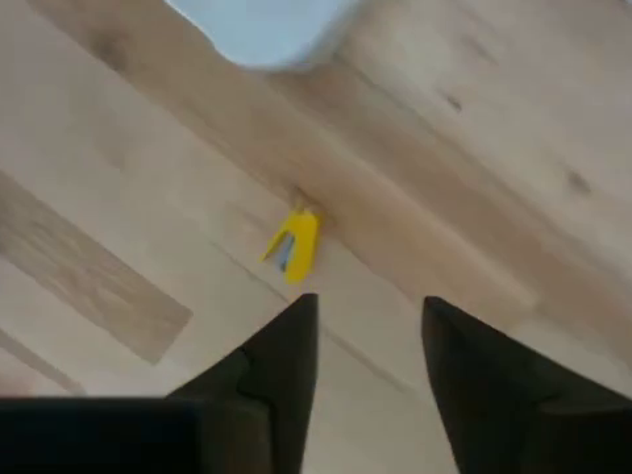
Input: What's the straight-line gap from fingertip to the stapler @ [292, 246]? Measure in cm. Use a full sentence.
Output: The stapler @ [292, 246] is located 12.0 centimetres from the end effector's fingertips.
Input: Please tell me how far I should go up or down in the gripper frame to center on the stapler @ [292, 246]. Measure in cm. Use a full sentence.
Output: The up/down offset of the stapler @ [292, 246] from the tool axis, in the gripper's own frame, is 2.6 centimetres down.
